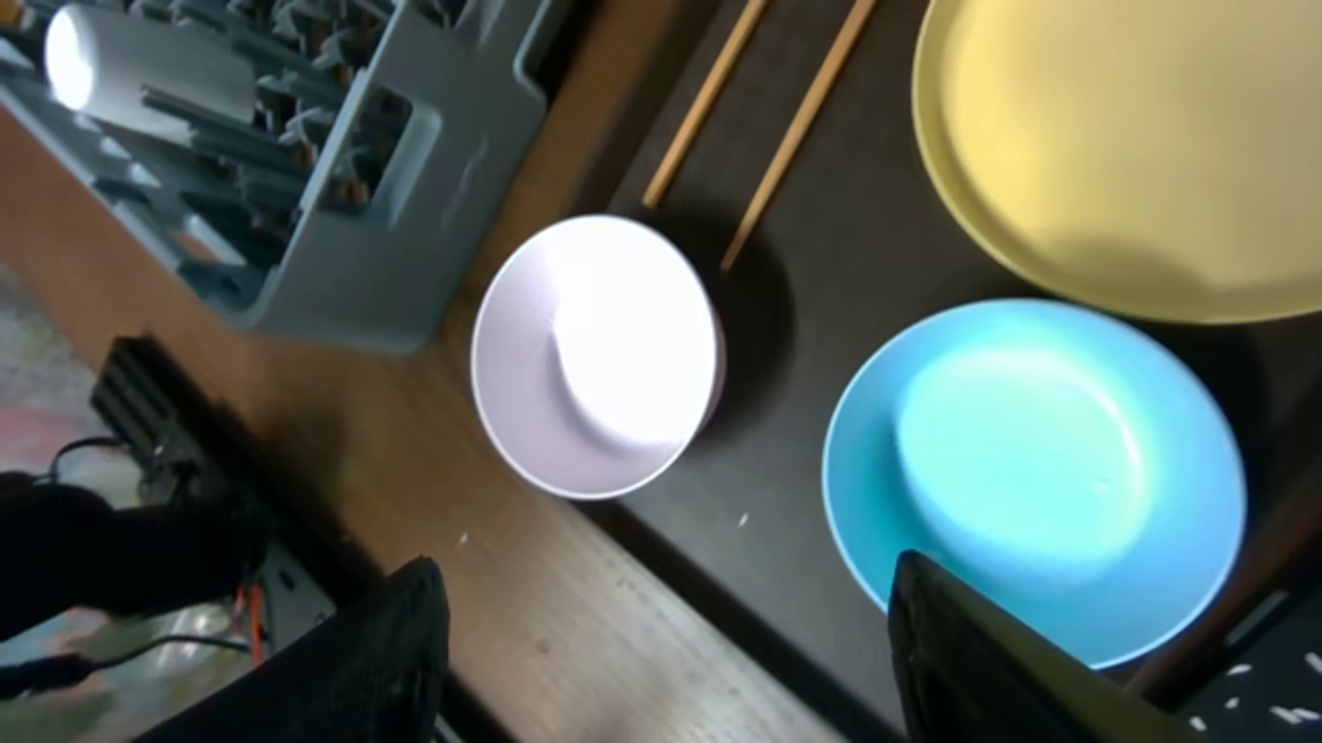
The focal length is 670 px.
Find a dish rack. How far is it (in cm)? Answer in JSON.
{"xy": [315, 213], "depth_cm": 28.8}
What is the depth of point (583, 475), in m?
0.30
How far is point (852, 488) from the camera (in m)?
0.25
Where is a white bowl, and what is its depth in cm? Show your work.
Position in the image: (593, 333)
Opposite edges: (499, 451), (686, 264)
Span in the image = √((686 − 499)² + (451 − 264)²) = 264 px
Actual span ≈ 11.9 cm
Distance = focal length × actual span / span in the image = 670 × 11.9 / 264 = 30.2 cm
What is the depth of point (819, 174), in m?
0.29
